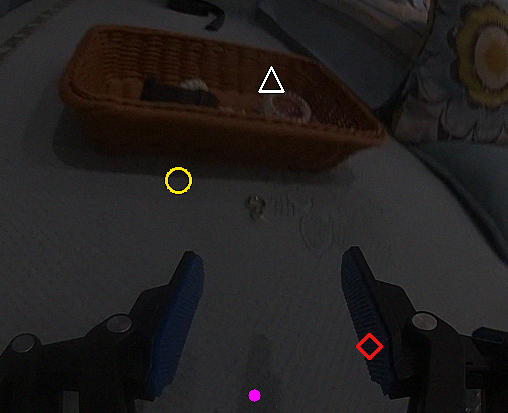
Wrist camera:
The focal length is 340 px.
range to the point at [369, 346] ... 8 cm
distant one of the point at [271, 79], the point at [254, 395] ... the point at [271, 79]
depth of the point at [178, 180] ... 26 cm
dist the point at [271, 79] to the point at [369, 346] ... 38 cm
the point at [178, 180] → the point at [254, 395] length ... 17 cm
